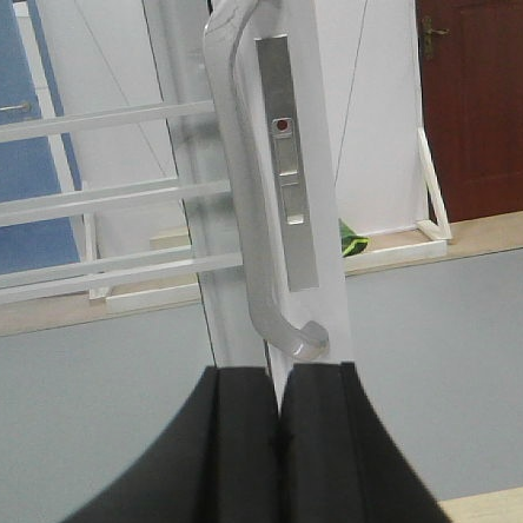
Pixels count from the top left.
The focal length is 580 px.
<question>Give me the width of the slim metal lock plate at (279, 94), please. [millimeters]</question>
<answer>Roughly 25 millimeters.</answer>
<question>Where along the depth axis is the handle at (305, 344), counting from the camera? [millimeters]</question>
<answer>Around 520 millimeters.</answer>
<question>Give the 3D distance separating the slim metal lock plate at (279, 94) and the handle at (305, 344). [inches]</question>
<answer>It's about 8.6 inches.</answer>
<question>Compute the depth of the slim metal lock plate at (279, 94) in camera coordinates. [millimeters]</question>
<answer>Looks like 496 millimeters.</answer>
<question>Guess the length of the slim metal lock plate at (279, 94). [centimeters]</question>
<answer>Approximately 21.8 centimeters.</answer>
